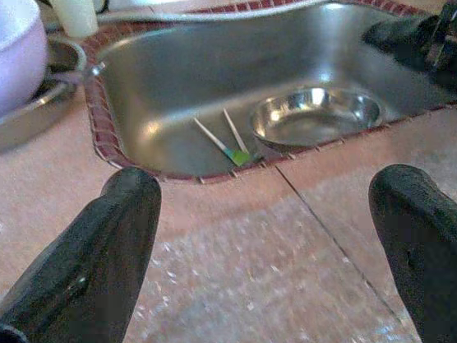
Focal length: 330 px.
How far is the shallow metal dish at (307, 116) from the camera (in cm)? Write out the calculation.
Actual size ≈ 16.5 cm
Opposite edges: (255, 133), (370, 97)
Size in pixels = √((370 - 255)² + (133 - 97)²) = 121 px
Distance from the camera = focal length × actual size / size in pixels = 330 × 16.5 / 121 = 45.0 cm
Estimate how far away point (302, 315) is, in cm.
13.6
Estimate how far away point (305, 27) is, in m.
0.512
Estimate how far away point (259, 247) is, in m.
0.162
